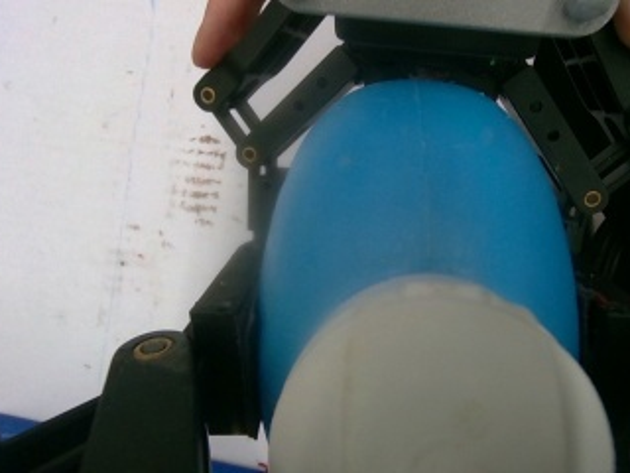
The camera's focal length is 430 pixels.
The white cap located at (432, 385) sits 2.0 inches from the camera.
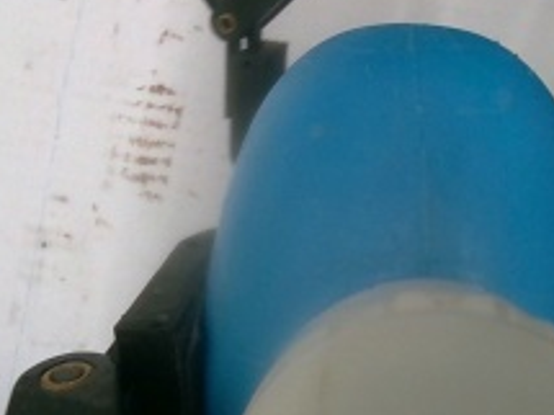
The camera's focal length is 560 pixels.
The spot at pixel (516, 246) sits 2.6 inches from the camera.
